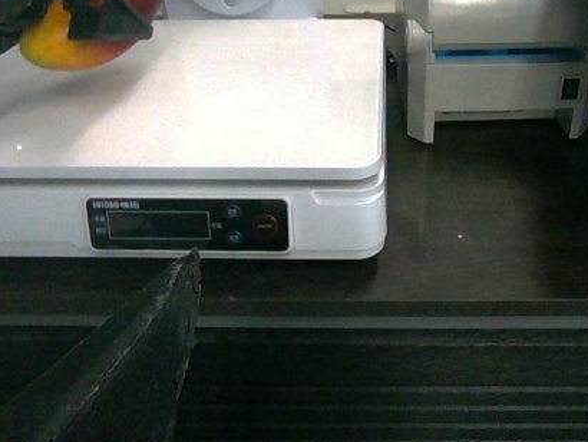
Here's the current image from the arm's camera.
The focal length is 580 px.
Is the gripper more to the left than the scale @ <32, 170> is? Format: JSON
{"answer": false}

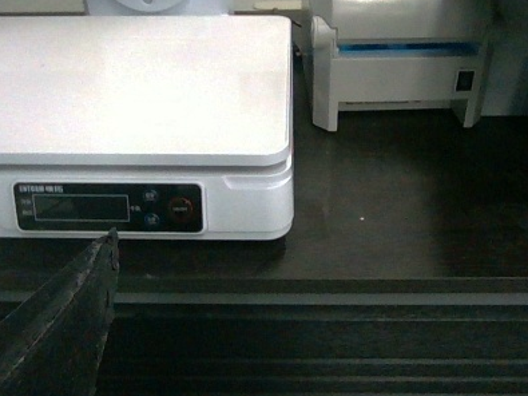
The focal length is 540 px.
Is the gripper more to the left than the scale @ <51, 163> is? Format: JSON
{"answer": false}

